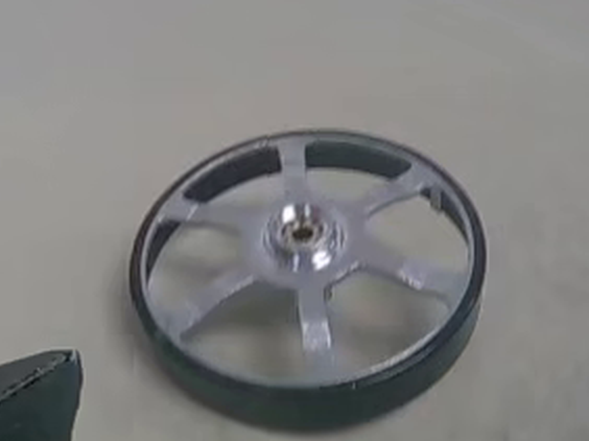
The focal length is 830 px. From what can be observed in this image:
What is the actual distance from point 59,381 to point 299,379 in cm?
6.6

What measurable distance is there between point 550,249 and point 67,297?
126mm

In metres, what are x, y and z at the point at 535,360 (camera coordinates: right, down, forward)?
(0.054, 0.032, 0.183)

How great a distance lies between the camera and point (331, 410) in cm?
15.4

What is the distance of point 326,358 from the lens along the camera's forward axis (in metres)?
0.154

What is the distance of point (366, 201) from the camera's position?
0.581 feet

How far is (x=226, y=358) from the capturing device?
0.170 metres

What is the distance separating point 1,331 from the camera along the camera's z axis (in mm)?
172

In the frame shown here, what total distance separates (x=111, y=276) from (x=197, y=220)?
0.028 m

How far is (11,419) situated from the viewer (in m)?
0.077

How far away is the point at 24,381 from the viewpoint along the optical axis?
8.2cm

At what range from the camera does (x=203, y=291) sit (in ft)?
0.546

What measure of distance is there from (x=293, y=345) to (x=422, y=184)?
0.150 feet

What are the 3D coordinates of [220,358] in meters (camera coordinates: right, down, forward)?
(-0.015, 0.029, 0.170)

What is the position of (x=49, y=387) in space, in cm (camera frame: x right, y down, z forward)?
(-2.7, 1.9, 8.9)

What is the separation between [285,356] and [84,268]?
0.055 metres

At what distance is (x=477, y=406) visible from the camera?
16.9cm

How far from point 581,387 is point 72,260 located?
0.120 m
